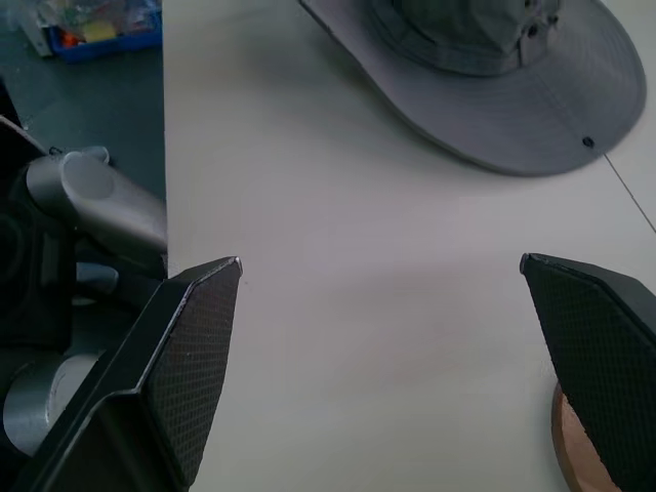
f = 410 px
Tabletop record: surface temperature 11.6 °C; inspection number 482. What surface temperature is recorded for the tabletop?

11.6 °C

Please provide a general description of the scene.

A wide-brimmed hat rests on a pale tabletop, with the two textured jaws of a gripper in the foreground. Part of a rounded brown object is visible at the lower right. Metallic machinery stands beside the table on the left, and a container of assorted items sits in the background.

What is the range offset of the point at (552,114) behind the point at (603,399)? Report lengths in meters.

Around 0.20 m.

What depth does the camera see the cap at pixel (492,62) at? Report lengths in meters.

Around 0.26 m.

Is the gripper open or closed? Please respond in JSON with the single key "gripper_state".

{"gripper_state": "open"}

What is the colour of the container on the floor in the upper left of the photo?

The container is blue.

